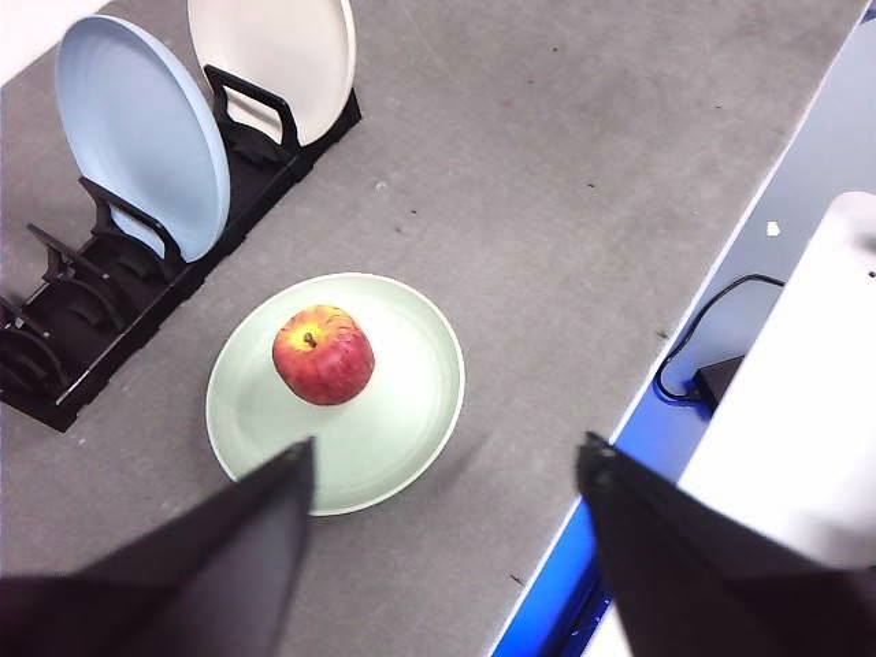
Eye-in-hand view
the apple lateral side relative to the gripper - left
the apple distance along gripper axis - 30.1 centimetres
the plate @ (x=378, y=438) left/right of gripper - left
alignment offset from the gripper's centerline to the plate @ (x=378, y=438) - 5.4 centimetres to the left, then 17.5 centimetres down
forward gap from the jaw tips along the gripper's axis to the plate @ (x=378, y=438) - 30.4 centimetres
